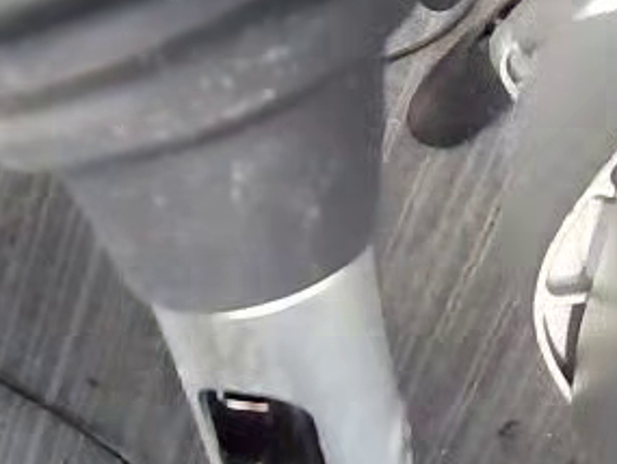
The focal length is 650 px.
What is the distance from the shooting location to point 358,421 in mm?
75

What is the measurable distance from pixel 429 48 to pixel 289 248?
1.964ft

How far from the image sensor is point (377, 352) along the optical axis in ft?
0.255

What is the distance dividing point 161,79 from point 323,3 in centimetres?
1.5

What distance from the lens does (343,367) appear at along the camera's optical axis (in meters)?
0.072

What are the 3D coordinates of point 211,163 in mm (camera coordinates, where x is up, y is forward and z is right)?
(6, 57, -9)

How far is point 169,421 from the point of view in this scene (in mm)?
738

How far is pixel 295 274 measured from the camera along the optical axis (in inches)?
2.60

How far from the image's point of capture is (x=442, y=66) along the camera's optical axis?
0.624 metres

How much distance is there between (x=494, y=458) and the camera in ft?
2.230

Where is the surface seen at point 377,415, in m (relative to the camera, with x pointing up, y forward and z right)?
(-0.021, 0.078, 0.008)

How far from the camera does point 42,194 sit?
0.729 meters

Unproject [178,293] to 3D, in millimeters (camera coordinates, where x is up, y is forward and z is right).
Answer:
(-6, 66, -13)

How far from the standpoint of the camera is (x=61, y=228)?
2.397 feet

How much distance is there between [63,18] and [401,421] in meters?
0.062
